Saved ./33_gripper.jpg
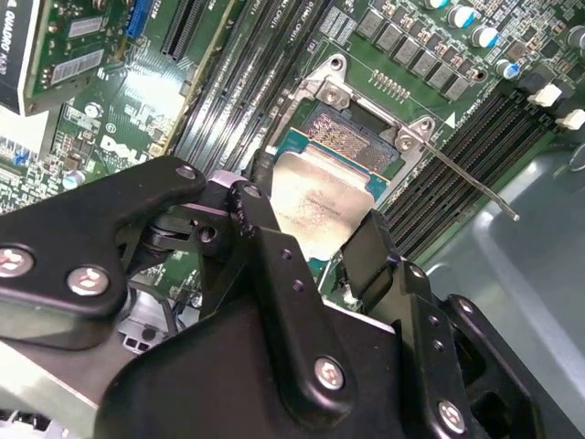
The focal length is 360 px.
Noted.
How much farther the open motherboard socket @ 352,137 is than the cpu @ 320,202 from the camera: 1.8 in.
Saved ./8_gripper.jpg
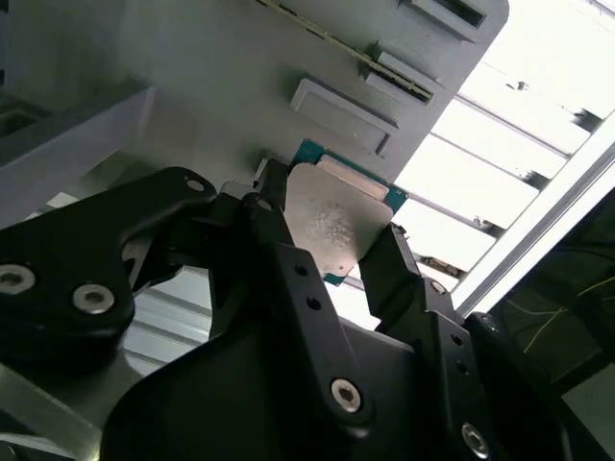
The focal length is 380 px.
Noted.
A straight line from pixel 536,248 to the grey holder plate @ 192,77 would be 9.4 in long.
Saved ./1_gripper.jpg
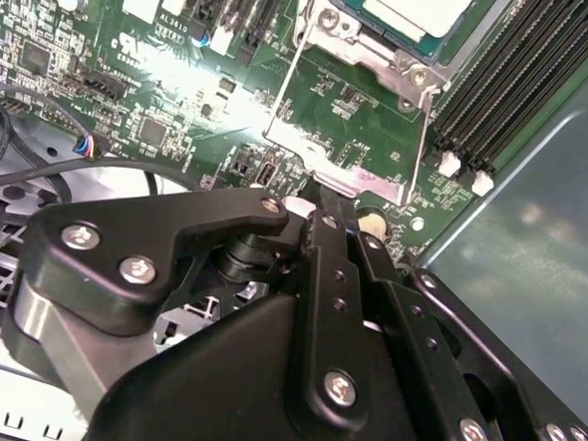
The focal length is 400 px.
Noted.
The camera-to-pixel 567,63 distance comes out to 6.7 in.
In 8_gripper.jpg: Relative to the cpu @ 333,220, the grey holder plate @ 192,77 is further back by 2.1 in.
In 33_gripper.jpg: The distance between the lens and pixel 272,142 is 7.5 in.
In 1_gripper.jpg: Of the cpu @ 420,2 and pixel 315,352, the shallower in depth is pixel 315,352.
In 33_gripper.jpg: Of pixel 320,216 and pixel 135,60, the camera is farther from pixel 135,60.
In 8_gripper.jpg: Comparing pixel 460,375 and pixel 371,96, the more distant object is pixel 371,96.
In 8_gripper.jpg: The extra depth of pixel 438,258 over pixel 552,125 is 2.0 in.
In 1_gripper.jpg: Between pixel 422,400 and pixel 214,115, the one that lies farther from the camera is pixel 214,115.
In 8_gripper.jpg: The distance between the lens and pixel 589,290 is 49.9 in.
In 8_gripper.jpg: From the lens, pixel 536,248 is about 9.9 in away.
